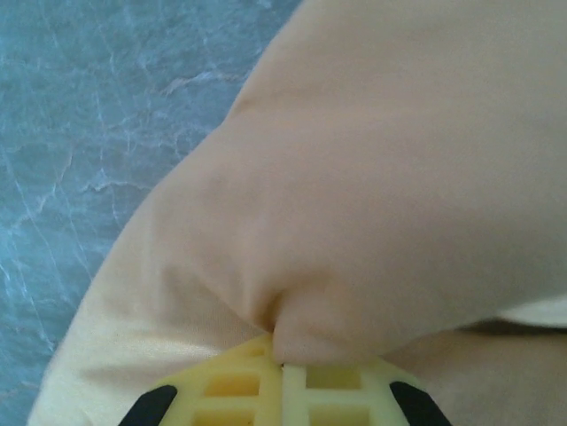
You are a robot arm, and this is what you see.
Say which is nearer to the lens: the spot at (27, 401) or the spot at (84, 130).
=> spot at (84, 130)
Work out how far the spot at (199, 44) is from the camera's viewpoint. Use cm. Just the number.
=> 10.8
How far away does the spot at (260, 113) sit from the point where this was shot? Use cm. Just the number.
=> 11.3
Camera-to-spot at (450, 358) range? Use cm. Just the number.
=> 11.2
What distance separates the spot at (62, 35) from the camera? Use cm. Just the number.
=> 11.6
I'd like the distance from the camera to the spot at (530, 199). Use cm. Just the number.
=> 9.8
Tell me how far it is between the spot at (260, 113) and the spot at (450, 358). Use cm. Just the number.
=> 10.0
